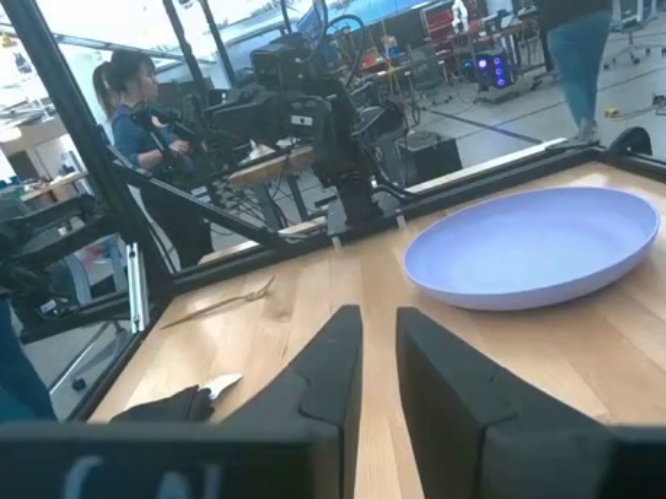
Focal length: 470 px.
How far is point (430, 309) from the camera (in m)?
0.486
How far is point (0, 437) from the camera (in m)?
0.032
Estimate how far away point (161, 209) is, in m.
0.798
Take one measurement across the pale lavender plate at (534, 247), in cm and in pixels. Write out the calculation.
Physical span ≈ 24.8 cm
Edges: (407, 270), (657, 228)
Span in the image = √((657 − 407)² + (270 − 228)²) = 254 px
